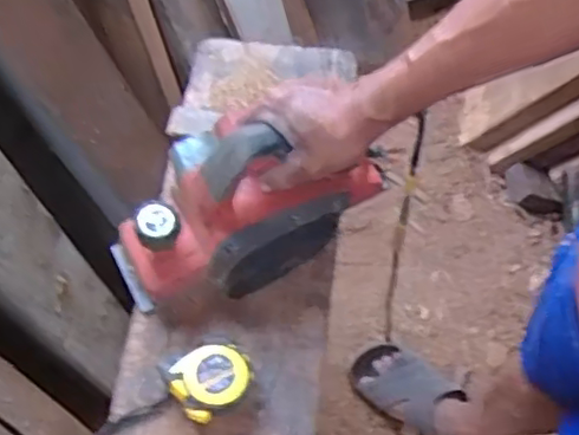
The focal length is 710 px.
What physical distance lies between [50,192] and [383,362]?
62.8 centimetres

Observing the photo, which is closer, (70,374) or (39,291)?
(39,291)

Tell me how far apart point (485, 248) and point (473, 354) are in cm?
19.9

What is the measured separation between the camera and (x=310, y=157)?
23.12 inches

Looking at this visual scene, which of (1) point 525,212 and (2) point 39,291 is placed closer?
(2) point 39,291

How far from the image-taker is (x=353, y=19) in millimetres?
1351

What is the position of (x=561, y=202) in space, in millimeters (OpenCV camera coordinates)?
(511, -28, 1368)

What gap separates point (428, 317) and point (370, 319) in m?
0.104

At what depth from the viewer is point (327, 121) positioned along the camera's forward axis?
573mm

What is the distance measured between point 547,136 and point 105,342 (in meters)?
0.863

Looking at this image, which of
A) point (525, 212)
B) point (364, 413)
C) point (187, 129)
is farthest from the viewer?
point (525, 212)

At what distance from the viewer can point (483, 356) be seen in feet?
4.231

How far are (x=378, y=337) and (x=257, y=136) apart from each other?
31.06 inches

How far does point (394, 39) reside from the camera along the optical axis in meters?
1.386

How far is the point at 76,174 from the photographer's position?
38.72 inches

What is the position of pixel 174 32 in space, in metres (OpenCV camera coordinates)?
(-0.173, -0.278, 1.050)

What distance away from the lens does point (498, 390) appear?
1.010 metres

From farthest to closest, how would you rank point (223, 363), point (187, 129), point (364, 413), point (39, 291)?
point (364, 413) → point (39, 291) → point (187, 129) → point (223, 363)

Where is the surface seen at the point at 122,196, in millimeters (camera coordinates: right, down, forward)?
(-240, -30, 1002)

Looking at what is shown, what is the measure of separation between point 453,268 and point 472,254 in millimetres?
46

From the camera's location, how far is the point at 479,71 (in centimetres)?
52.0

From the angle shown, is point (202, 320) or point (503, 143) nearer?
point (202, 320)

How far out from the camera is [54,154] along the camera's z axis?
95.5 centimetres
